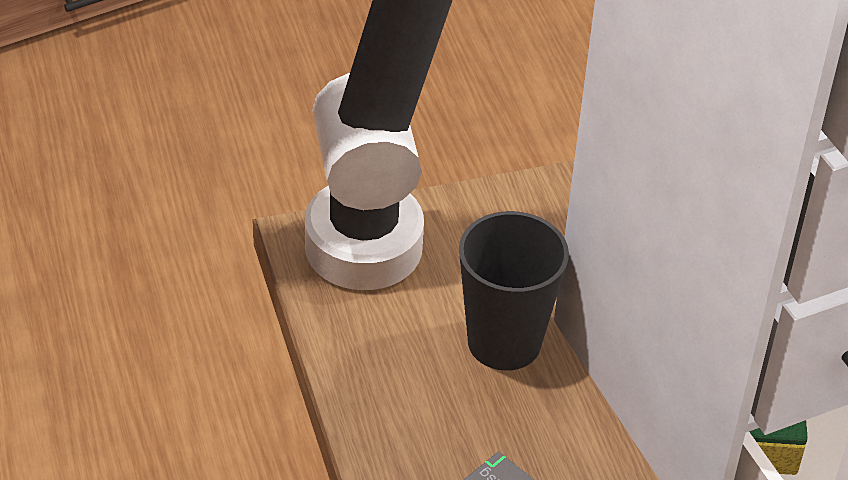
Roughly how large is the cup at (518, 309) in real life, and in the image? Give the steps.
Physical size ~ 10.3 cm
Opposite edges: (510, 211), (524, 366)
Size in the image = sqrt((524 - 510)**2 + (366 - 211)**2) = 156 px
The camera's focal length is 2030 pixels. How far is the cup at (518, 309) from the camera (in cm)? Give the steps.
Distance = focal length * physical size / size in the image = 2030 * 10.3 / 156 = 134.0 cm
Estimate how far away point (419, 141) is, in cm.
265.9
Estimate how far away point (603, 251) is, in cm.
125.3
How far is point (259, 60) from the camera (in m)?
2.76
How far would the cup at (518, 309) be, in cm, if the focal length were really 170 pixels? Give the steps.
Distance = focal length * physical size / size in the image = 170 * 10.3 / 156 = 11.2 cm
